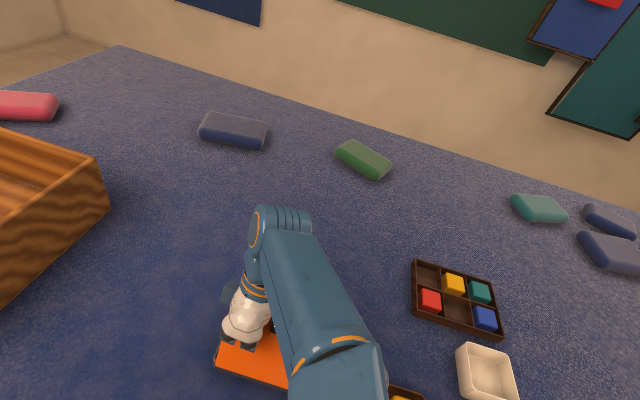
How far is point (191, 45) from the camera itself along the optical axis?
279.9 centimetres

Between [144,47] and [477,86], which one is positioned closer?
[477,86]

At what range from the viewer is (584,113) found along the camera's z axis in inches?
90.01

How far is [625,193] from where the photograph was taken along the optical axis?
2839mm

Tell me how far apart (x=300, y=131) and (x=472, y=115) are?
6.762 feet

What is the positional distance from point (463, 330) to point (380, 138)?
84.4 cm

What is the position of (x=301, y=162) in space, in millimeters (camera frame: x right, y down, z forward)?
(-65, -132, 1089)

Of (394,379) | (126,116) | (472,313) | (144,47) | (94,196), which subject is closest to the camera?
(394,379)

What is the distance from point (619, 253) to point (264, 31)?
2670 mm

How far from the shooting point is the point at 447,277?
2.679 ft

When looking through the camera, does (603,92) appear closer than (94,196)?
No

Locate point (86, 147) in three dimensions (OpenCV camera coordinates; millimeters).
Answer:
(-679, -153, 900)

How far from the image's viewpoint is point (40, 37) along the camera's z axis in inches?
108.33

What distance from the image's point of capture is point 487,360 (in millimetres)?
702

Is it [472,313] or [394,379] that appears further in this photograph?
[472,313]

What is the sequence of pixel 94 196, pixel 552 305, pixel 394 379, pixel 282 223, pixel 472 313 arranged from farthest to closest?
1. pixel 552 305
2. pixel 472 313
3. pixel 94 196
4. pixel 394 379
5. pixel 282 223

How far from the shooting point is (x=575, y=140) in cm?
263.5

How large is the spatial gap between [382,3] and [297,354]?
8.529ft

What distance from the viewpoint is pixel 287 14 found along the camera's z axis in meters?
2.477

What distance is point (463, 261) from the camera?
0.920 m

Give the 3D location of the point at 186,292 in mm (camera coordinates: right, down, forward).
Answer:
(-285, 197, 660)

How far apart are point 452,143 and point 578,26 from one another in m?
1.152

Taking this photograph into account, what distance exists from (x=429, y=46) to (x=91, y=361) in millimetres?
2698
